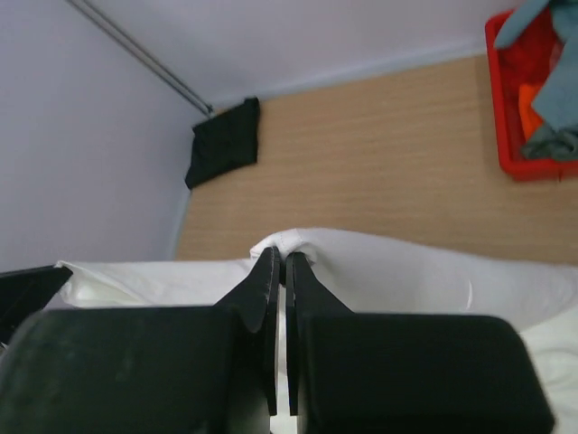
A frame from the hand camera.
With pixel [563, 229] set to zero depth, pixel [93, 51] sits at 0.295 meters.
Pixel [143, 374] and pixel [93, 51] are 0.953 meters apart.
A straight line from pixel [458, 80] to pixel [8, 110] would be 0.847 meters long.
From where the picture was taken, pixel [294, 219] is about 0.737 meters away.
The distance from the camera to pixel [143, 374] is 0.031 meters.
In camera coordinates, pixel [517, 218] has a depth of 0.528 meters.
